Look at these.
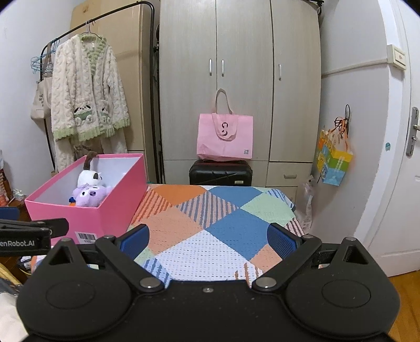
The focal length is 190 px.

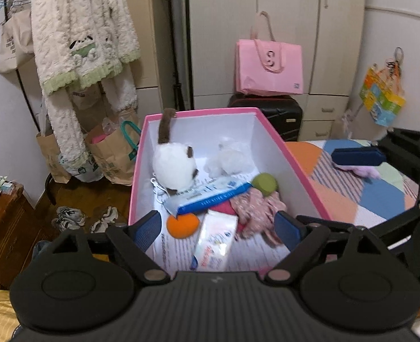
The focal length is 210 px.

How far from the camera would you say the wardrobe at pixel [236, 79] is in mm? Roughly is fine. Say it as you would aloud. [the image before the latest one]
one thousand forty-five millimetres
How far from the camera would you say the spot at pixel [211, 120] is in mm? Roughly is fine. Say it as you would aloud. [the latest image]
three hundred seventy-four millimetres
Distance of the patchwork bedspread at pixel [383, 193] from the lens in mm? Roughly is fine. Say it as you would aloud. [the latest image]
three hundred thirty-eight millimetres
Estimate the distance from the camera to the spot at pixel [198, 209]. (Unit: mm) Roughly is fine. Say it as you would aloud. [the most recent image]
two hundred seventy-nine millimetres
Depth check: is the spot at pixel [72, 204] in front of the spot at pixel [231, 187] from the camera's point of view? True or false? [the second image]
false
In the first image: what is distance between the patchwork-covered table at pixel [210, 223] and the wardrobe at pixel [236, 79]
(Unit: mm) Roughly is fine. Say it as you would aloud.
nine hundred fifty-four millimetres
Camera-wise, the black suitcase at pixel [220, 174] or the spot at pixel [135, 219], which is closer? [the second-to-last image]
the spot at pixel [135, 219]
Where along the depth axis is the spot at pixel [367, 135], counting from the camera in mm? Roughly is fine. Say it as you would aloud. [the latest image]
one thousand six millimetres
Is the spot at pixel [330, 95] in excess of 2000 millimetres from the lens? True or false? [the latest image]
false
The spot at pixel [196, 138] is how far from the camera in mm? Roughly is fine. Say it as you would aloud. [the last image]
three hundred ninety-two millimetres
